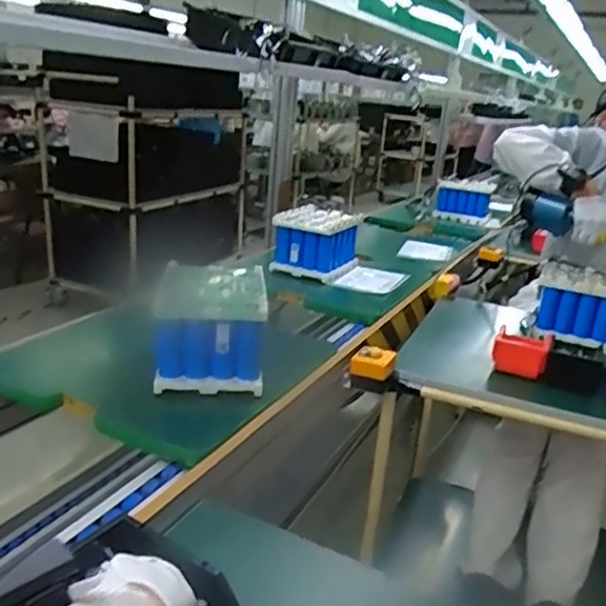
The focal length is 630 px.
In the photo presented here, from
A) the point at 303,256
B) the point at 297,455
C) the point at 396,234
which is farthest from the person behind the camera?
the point at 396,234

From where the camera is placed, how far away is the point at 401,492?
1.884 metres

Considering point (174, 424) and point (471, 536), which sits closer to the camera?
point (174, 424)

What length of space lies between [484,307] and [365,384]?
60.6cm

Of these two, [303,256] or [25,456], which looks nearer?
[25,456]

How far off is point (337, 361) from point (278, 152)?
881 millimetres

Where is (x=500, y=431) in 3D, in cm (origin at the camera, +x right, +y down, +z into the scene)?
(50.8, 33.2, 161.5)

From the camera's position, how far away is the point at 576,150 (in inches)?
62.25

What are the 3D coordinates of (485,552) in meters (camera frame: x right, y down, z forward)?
(0.435, 0.596, 1.496)

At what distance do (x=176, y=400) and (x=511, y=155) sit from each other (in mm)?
1001

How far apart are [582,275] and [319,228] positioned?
2.123 feet

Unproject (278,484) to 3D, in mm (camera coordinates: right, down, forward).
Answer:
(-57, 421, 1454)

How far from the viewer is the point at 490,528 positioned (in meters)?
1.518

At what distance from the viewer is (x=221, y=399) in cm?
103.0

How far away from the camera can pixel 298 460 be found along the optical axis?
145.9 cm

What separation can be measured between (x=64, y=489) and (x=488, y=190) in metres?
2.008

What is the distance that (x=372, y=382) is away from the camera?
122.5 centimetres

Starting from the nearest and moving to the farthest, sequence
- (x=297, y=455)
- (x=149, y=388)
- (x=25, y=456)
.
(x=149, y=388) → (x=25, y=456) → (x=297, y=455)

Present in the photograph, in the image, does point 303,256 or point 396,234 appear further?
point 396,234

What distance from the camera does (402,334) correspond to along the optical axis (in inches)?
60.76

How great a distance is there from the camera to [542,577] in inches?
56.02

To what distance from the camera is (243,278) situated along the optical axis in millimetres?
1126

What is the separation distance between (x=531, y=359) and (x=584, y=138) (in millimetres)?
674
